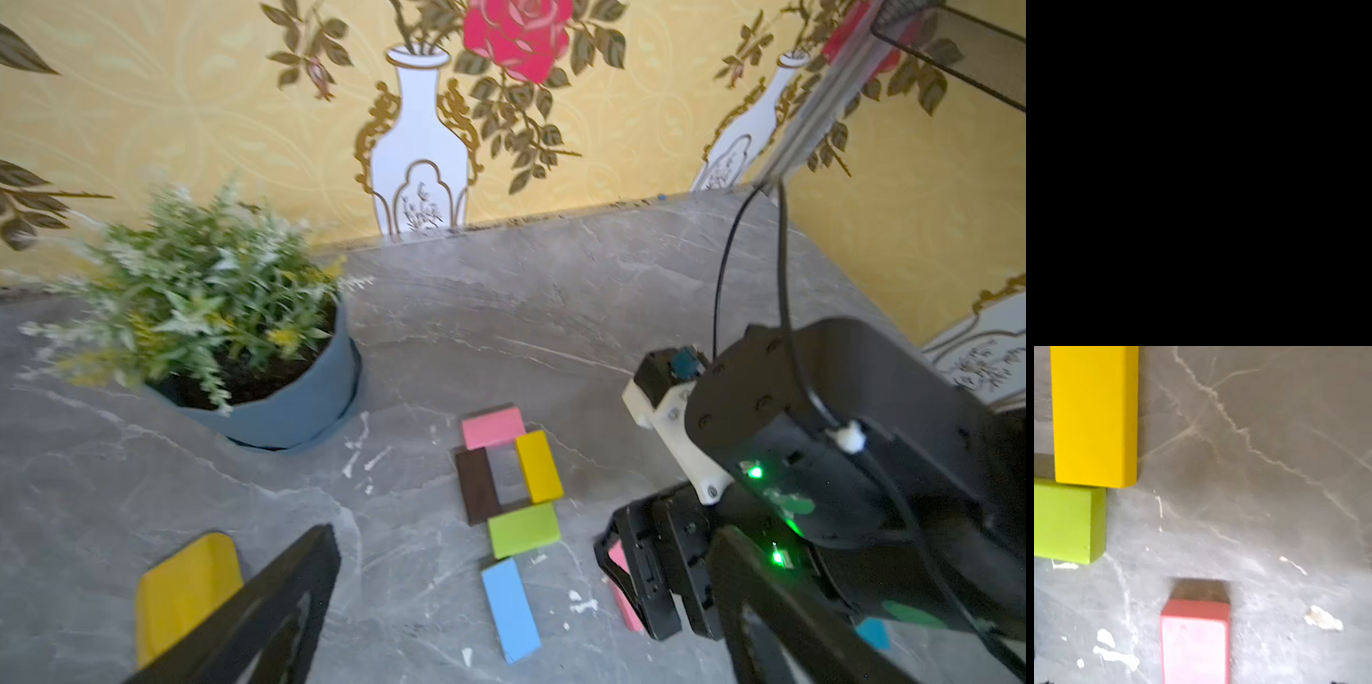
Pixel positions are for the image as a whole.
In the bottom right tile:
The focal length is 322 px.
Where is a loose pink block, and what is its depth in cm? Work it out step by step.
Pixel: (1196, 677)
Endpoints: (1163, 675), (1229, 676)
Span in the image = √((1229 − 1163)² + (676 − 675)²) = 66 px
Actual span ≈ 2.8 cm
Distance = focal length × actual span ÷ span in the image = 322 × 2.8 ÷ 66 = 13.7 cm
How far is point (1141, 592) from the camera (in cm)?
15.1
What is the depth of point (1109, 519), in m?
0.146
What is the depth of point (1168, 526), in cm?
14.1
